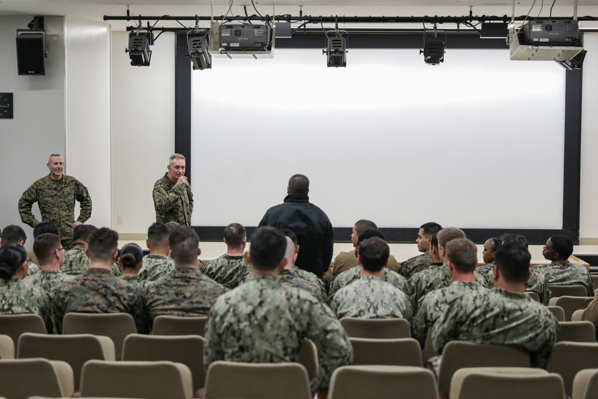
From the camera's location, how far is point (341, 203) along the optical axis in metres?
9.78

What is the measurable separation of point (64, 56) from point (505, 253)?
6.69m

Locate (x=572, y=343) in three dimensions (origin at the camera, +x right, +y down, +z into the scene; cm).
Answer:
(117, 62, 277)

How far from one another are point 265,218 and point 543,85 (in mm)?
6266

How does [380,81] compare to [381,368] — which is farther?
[380,81]

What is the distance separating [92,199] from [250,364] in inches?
269

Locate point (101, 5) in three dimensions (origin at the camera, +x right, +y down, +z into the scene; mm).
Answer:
(-2369, -2337, 7789)

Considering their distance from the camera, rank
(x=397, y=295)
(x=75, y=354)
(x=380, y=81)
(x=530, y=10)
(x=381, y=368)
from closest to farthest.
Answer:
(x=381, y=368), (x=75, y=354), (x=397, y=295), (x=530, y=10), (x=380, y=81)

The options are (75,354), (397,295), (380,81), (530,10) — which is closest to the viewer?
(75,354)

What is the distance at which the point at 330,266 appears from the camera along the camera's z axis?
655 cm

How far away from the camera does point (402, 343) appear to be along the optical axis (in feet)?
8.97

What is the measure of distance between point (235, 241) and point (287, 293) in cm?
209

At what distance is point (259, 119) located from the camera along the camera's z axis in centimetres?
970

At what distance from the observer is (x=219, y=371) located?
2.25 metres

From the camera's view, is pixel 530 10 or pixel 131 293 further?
pixel 530 10

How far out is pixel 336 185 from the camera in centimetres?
976

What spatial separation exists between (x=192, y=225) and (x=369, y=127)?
10.1ft

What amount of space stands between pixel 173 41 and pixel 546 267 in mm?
6677

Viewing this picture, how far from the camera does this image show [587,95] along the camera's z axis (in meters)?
9.65

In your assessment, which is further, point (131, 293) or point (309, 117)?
point (309, 117)

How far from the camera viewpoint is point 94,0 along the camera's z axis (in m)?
7.54

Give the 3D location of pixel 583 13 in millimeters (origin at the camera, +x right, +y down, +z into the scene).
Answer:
(3574, -2333, 8125)

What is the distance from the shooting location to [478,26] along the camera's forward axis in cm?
940
